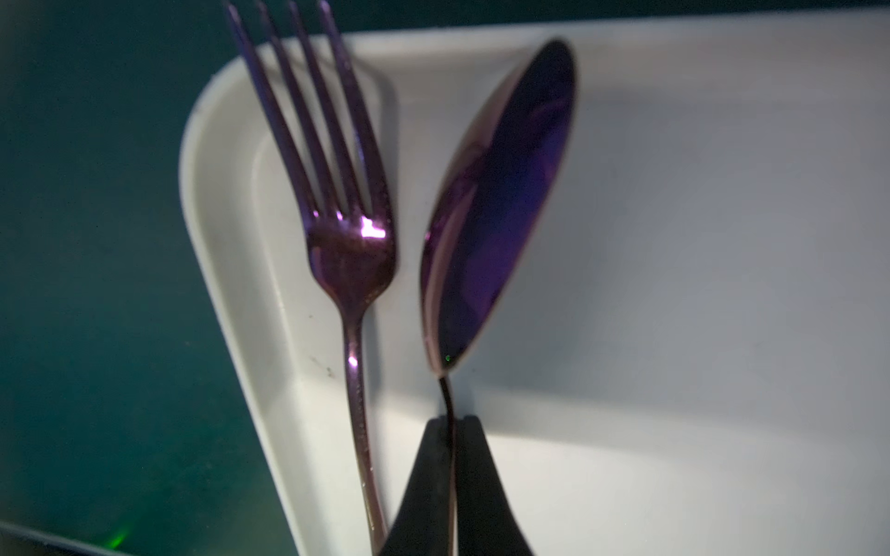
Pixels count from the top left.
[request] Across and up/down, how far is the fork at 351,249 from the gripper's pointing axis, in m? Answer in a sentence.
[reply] The gripper should go 0.027 m to the left and 0.058 m up.
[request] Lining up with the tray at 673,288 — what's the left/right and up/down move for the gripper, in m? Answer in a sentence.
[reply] The in-plane displacement between the gripper axis and the tray at 673,288 amounts to 0.049 m to the right and 0.052 m up.
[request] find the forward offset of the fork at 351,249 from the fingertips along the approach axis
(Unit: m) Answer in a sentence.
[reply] The approach depth from the fingertips to the fork at 351,249 is about 0.008 m.
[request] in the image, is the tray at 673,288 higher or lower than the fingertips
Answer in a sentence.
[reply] In the image, the tray at 673,288 appears higher than the fingertips.
